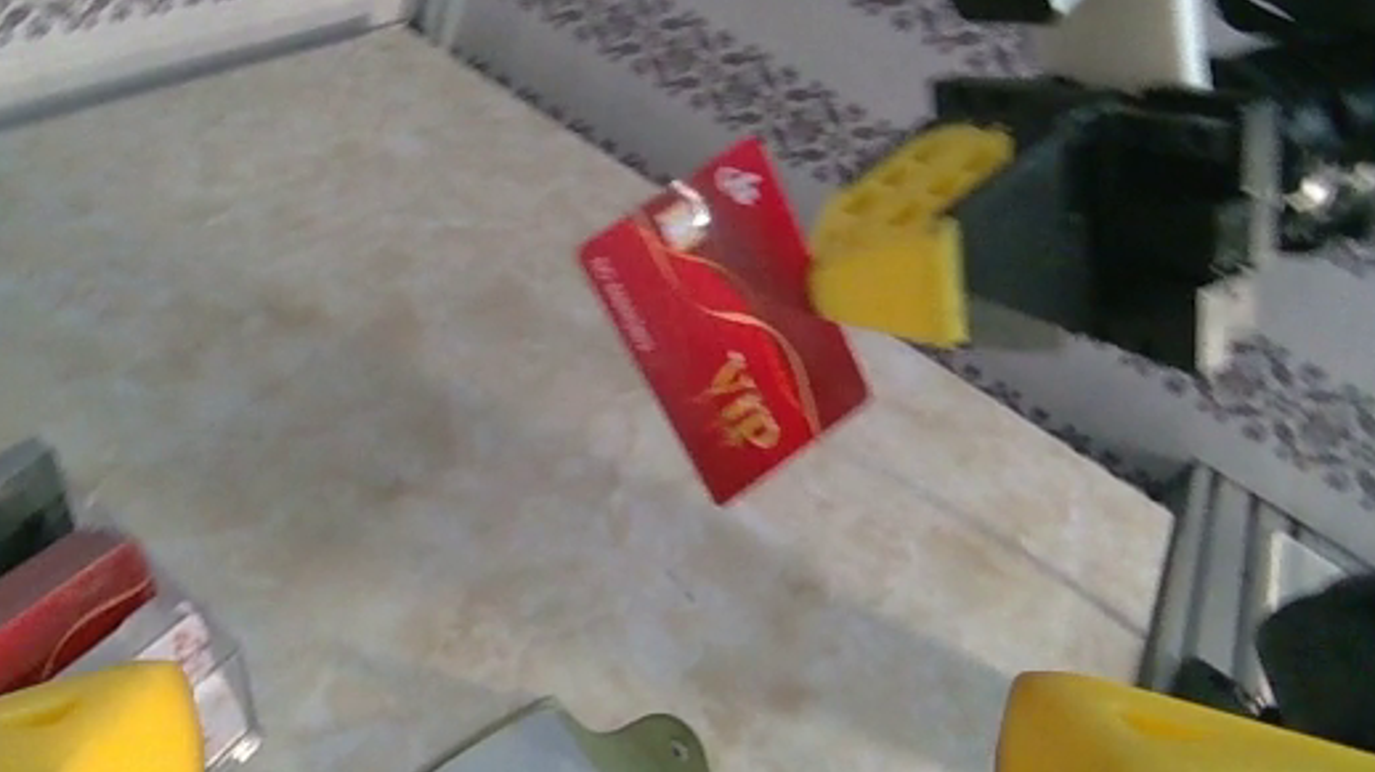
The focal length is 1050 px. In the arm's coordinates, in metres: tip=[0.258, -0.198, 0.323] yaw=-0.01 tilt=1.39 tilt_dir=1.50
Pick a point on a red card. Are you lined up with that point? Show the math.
Red card: pixel (723, 319)
Where the gripper would land if lowered straight down: below the image
Offset right in the image ~ 0.050 m
Offset up in the image ~ 0.157 m
Image right, in the arm's axes = (cos(yaw), sin(yaw)) = (cos(-0.01), sin(-0.01)) = (1.000, -0.010)
Image up, in the arm's axes = (-sin(yaw), cos(yaw)) = (0.010, 1.000)
Move = offset right * image right + offset up * image up = 0.050 * (1.000, -0.010) + 0.157 * (0.010, 1.000) = (0.052, 0.157) m
New position = tip + move = (0.258, -0.198) + (0.052, 0.157) = (0.310, -0.041) m
Distance to move = sqrt(0.052**2 + 0.157**2) = 0.165 m
Lined up (within 0.02 m)? 0.165 >= 0.02, so no
